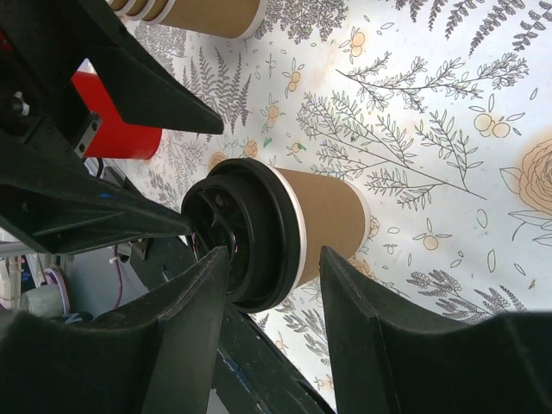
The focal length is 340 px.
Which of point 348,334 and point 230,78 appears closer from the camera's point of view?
point 348,334

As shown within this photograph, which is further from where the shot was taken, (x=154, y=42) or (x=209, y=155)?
(x=154, y=42)

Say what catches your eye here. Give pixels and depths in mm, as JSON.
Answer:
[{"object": "lid", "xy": [246, 232], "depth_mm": 172}]

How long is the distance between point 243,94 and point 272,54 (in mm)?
49

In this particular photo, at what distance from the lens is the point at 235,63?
0.336 metres

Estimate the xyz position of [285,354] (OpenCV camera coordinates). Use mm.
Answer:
(8, 134, 316)

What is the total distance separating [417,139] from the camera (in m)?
0.216

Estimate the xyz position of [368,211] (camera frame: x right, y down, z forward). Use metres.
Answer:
(0.067, 0.001, 0.244)

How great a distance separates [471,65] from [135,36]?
466 millimetres

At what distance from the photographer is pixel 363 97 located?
241mm

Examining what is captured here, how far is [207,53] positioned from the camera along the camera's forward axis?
36.7 centimetres

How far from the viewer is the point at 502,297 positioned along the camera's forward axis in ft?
0.620

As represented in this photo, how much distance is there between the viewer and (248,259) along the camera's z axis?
0.555ft

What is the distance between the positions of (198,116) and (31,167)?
10.9 cm

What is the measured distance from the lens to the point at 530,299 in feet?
0.590

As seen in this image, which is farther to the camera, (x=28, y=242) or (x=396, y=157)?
(x=396, y=157)

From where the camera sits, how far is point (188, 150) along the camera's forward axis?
0.408 meters

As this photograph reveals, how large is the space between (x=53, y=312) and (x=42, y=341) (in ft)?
2.915
